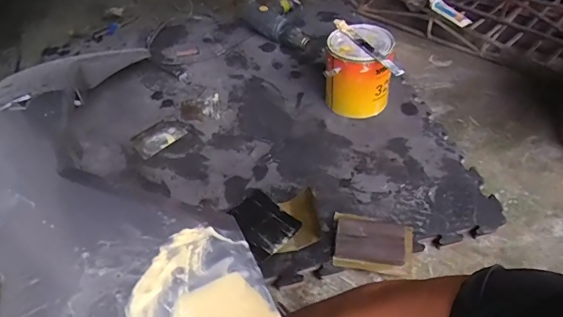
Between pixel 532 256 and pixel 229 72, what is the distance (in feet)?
2.895

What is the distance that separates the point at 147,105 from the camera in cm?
117.9

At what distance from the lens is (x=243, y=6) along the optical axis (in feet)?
5.190

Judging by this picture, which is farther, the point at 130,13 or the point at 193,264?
the point at 130,13

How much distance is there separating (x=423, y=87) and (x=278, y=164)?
488mm

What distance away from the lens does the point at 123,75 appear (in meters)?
1.242

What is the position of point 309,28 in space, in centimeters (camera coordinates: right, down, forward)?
(9.5, -43.5, 145.5)

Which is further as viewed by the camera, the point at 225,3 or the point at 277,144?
the point at 225,3

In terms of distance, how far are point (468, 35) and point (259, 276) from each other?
45.61 inches

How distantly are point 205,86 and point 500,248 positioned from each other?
2.733ft

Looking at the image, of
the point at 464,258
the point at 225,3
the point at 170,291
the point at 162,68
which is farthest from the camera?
the point at 225,3

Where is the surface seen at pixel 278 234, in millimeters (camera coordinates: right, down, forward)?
(-6, 147, 844)

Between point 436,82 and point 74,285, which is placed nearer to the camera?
point 74,285

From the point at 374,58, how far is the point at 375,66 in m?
0.025

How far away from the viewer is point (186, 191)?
3.096 ft

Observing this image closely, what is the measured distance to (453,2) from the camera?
135.7cm

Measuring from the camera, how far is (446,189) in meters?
0.908

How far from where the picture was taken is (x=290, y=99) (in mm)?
1149

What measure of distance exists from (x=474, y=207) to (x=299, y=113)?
468mm

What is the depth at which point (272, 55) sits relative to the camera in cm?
130.2

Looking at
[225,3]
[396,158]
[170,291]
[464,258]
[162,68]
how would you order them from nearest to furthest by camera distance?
1. [170,291]
2. [464,258]
3. [396,158]
4. [162,68]
5. [225,3]

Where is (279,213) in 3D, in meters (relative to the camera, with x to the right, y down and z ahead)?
(-0.004, 0.111, 0.884)

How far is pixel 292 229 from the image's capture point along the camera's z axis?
0.846m
